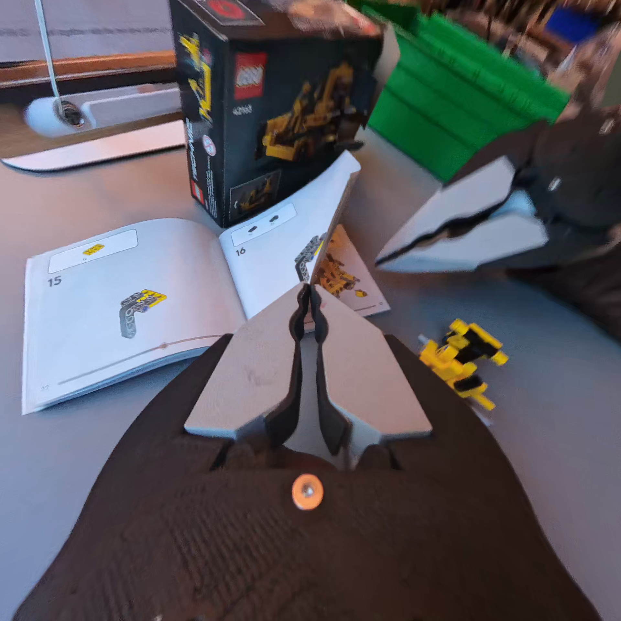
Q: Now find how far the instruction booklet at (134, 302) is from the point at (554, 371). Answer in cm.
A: roughly 35.1 cm
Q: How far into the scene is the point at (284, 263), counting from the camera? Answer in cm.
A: roughly 17.1 cm
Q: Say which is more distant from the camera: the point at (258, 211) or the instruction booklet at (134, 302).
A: the point at (258, 211)
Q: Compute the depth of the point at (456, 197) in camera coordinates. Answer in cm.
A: roughly 17.5 cm
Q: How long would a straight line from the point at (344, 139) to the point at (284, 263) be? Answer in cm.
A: roughly 15.7 cm
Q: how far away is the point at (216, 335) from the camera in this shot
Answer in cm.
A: roughly 15.4 cm
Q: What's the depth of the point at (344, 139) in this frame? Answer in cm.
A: roughly 24.5 cm
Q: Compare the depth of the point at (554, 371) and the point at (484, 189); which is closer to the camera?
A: the point at (484, 189)
